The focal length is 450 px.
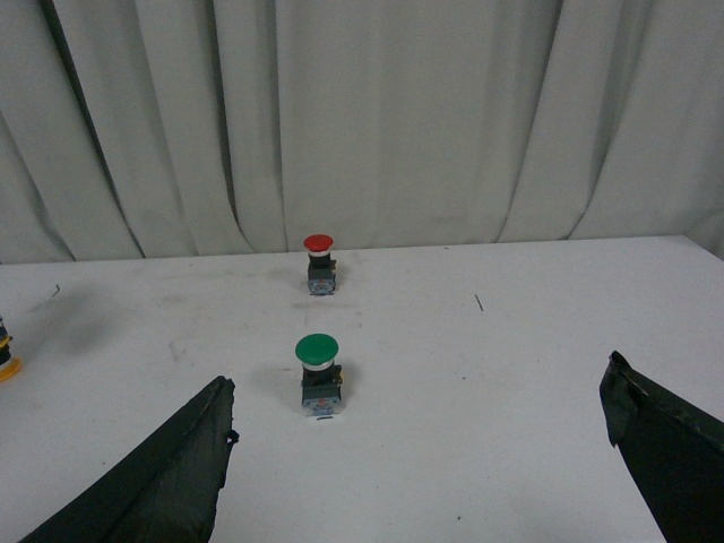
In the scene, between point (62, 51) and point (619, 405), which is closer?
point (619, 405)

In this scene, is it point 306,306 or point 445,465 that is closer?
point 445,465

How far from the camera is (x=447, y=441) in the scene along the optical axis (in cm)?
40.0

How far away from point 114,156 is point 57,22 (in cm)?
15.9

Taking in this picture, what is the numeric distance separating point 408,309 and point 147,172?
0.405 meters

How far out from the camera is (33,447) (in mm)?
406

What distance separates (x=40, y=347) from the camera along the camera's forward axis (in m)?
0.528

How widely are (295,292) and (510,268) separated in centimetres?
31.3

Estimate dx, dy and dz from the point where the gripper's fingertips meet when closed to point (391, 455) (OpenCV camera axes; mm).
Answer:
(17, 132, 288)

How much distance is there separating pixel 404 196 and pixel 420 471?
1.324ft

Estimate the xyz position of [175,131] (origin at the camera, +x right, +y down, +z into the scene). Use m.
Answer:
(-0.242, -0.188, 0.579)

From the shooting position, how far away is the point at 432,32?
0.534 meters

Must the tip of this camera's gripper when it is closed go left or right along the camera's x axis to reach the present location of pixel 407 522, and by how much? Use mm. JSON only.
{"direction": "right", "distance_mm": 26}

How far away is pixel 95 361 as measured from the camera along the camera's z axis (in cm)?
50.6

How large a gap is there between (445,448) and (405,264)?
1.085 feet

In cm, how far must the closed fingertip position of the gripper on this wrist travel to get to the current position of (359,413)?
34.8

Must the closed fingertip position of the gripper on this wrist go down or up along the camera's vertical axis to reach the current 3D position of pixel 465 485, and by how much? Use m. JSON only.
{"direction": "down", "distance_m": 0.146}

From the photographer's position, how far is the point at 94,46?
20.71 inches

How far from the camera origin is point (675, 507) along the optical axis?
0.263ft

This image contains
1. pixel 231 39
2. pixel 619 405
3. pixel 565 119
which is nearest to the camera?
pixel 619 405

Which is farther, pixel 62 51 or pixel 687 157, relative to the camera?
pixel 687 157

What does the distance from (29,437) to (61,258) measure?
0.380m

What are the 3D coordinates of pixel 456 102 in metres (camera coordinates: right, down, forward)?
(0.121, -0.226, 0.581)

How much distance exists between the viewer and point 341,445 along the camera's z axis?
399 mm

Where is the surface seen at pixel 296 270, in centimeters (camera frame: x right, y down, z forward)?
(-9.8, -0.9, 66.8)

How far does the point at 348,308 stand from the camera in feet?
1.907

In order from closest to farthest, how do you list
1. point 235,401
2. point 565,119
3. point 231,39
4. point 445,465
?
point 445,465, point 235,401, point 231,39, point 565,119
